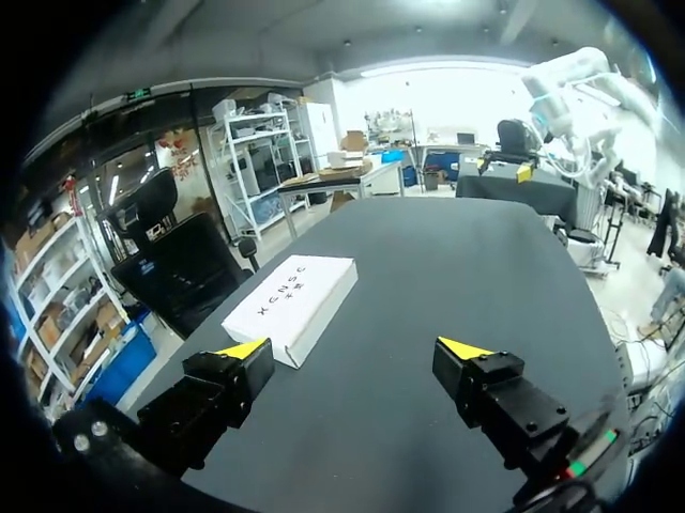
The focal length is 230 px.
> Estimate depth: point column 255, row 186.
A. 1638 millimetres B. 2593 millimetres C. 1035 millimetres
B
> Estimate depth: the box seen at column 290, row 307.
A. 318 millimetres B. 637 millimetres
A
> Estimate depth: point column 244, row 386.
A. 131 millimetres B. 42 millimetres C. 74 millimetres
C
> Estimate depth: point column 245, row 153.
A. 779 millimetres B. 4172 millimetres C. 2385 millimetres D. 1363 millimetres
C
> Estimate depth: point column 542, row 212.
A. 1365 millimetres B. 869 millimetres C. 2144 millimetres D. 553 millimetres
B
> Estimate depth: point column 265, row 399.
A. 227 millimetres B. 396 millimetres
A
